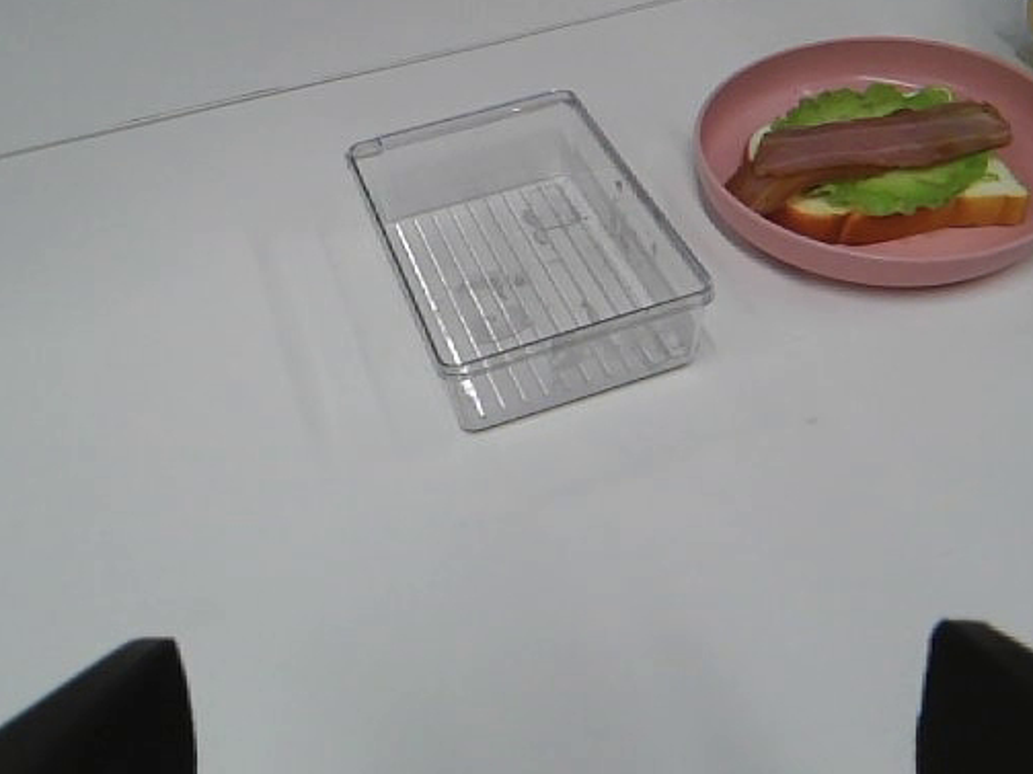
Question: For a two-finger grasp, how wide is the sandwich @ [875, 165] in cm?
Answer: 14.5cm

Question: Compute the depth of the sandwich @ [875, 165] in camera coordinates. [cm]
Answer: 53.7cm

